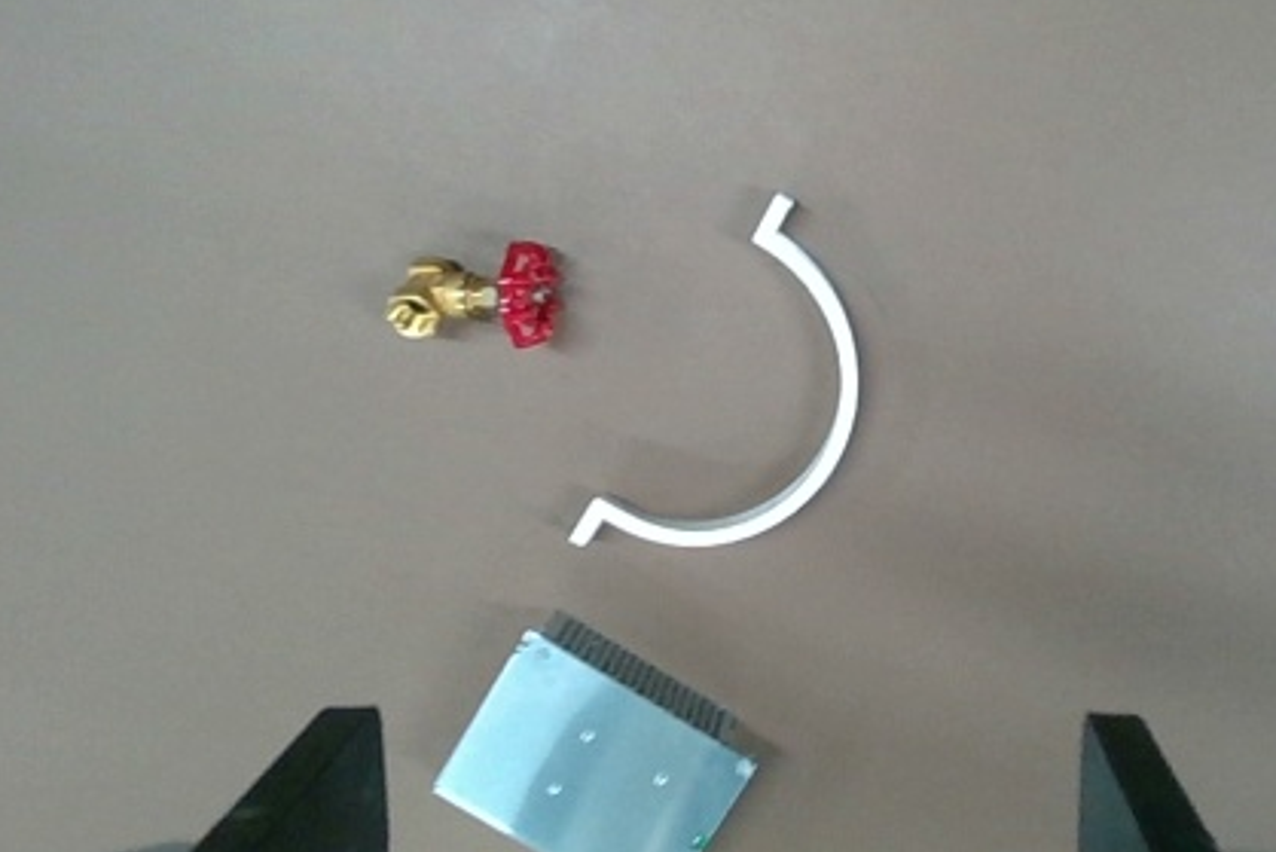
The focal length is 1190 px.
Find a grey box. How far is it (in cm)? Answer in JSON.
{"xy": [596, 774], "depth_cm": 57.9}
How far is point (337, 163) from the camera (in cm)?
58.3
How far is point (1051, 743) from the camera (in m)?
0.609
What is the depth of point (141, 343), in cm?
59.5
